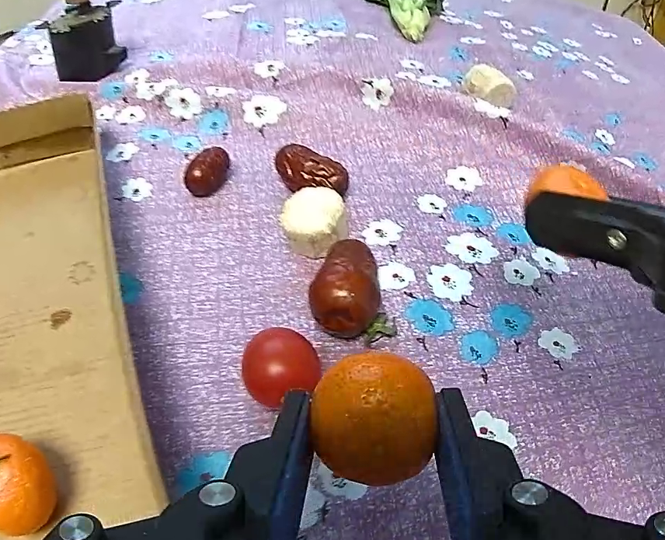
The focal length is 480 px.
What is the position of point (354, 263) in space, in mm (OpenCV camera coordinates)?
(9, -3, 201)

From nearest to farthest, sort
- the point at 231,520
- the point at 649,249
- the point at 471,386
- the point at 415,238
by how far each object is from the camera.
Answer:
the point at 231,520, the point at 649,249, the point at 471,386, the point at 415,238

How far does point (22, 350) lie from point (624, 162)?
1.357 feet

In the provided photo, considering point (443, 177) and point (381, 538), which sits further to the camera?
point (443, 177)

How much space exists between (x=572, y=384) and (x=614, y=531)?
142 mm

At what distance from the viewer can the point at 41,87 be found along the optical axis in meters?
0.326

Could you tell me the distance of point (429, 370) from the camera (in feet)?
0.635

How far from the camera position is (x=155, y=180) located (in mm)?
263

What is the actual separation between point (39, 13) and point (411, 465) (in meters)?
1.620

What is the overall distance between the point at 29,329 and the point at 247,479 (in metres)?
0.158

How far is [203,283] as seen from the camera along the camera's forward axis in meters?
0.217

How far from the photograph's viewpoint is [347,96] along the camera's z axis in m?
0.326

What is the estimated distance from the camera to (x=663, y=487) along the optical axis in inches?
6.23

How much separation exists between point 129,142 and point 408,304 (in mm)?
207

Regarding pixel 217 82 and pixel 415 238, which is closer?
pixel 415 238

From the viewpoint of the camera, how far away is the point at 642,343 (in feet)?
0.690

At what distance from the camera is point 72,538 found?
0.209 feet

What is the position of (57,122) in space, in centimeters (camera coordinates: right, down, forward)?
(-17.3, -9.2, 25.4)

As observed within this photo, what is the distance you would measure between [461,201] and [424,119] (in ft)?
0.259

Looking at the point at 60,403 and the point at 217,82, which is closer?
the point at 60,403

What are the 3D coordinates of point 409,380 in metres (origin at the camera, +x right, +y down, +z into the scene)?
(0.018, 0.026, 0.108)

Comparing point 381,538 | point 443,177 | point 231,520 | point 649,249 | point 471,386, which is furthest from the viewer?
point 443,177

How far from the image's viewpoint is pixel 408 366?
0.368 feet
